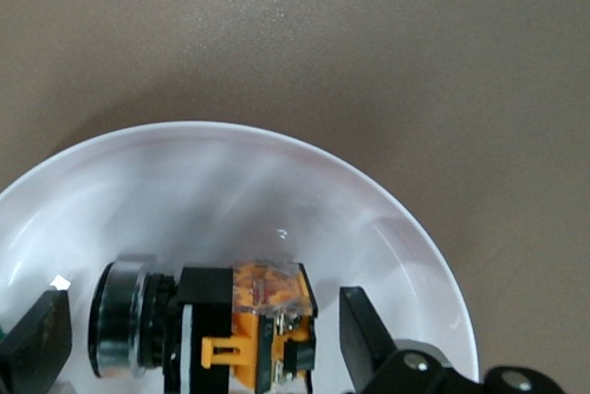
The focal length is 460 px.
Camera-to-orange switch at (208, 333) range?
Answer: 134 mm
How big is the sideways gap from the hand to the orange switch at (208, 333), and which way?
Answer: Right 3 mm
